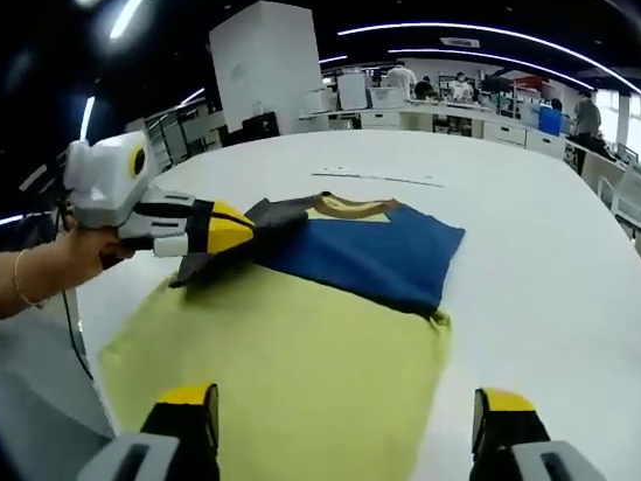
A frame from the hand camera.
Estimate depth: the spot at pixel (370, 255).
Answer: 10.4 in
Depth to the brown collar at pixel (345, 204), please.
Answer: 15.1 in
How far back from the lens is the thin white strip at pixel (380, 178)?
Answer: 18.8 in
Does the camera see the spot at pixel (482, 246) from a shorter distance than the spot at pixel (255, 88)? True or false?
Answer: true
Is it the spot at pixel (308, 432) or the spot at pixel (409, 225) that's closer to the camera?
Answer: the spot at pixel (308, 432)
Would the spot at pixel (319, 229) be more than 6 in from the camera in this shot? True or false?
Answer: true
